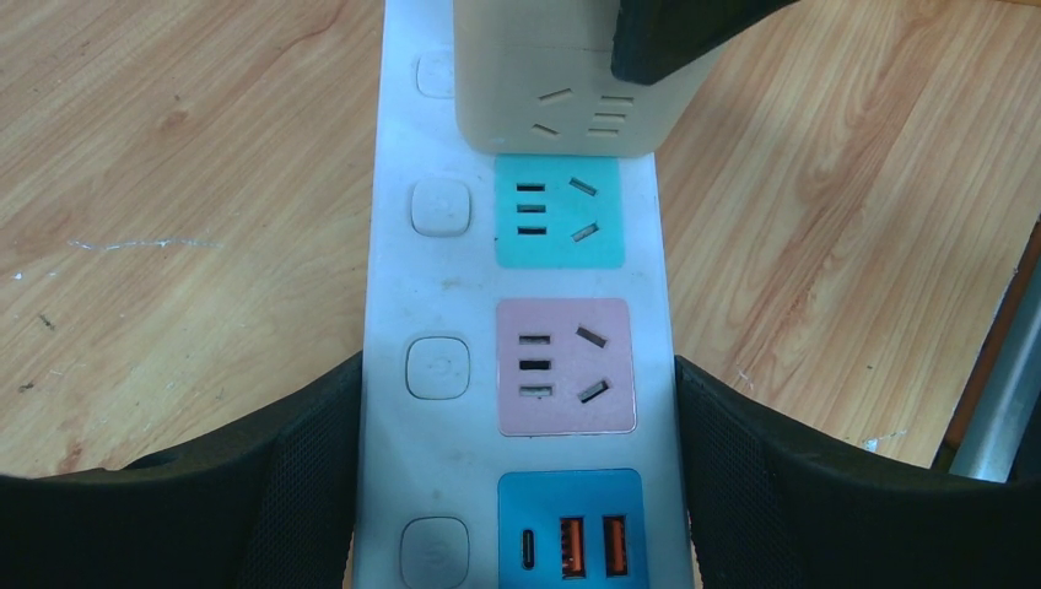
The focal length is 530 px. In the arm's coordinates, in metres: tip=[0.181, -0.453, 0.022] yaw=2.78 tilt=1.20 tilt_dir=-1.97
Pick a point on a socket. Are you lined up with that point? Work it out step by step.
Socket: pixel (565, 340)
Spot straight below the gripper: (527, 365)
Offset right in the image ≈ 0.008 m
Offset up in the image ≈ 0.002 m
Image right, in the arm's axes = (cos(yaw), sin(yaw)) = (cos(2.78), sin(2.78)) = (-0.935, 0.354)
Image up, in the arm's axes = (-sin(yaw), cos(yaw)) = (-0.354, -0.935)
Move = offset right · image right + offset up · image up = 0.008 · (-0.935, 0.354) + 0.002 · (-0.354, -0.935) = (-0.008, 0.001) m
Goal = tip + move = (0.181, -0.453) + (-0.008, 0.001) = (0.173, -0.452) m
Distance to move = √((-0.008)² + 0.001²) = 0.008 m
Lined up (within 0.02 m)? 0.008 < 0.02, so yes
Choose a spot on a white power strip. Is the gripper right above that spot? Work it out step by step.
White power strip: pixel (522, 490)
Spot straight below the gripper: (527, 365)
Offset right in the image ≈ -0.002 m
Offset up in the image ≈ -0.033 m
Image right, in the arm's axes = (cos(yaw), sin(yaw)) = (cos(2.78), sin(2.78)) = (-0.935, 0.354)
Image up, in the arm's axes = (-sin(yaw), cos(yaw)) = (-0.354, -0.935)
Move = offset right · image right + offset up · image up = -0.002 · (-0.935, 0.354) + (-0.033) · (-0.354, -0.935) = (0.014, 0.030) m
Goal = tip + move = (0.181, -0.453) + (0.014, 0.030) = (0.195, -0.423) m
Distance to move = √(0.014² + 0.030²) = 0.033 m
Lined up (within 0.02 m)? 0.033 ≥ 0.02, so no
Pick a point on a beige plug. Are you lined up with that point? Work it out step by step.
Beige plug: pixel (544, 103)
Spot straight below the gripper: (527, 365)
Offset right in the image ≈ -0.002 m
Offset up in the image ≈ 0.050 m
Image right, in the arm's axes = (cos(yaw), sin(yaw)) = (cos(2.78), sin(2.78)) = (-0.935, 0.354)
Image up, in the arm's axes = (-sin(yaw), cos(yaw)) = (-0.354, -0.935)
Move = offset right · image right + offset up · image up = -0.002 · (-0.935, 0.354) + 0.050 · (-0.354, -0.935) = (-0.016, -0.047) m
Goal = tip + move = (0.181, -0.453) + (-0.016, -0.047) = (0.165, -0.500) m
Distance to move = √((-0.016)² + (-0.047)²) = 0.050 m
Lined up (within 0.02 m)? 0.050 ≥ 0.02, so no
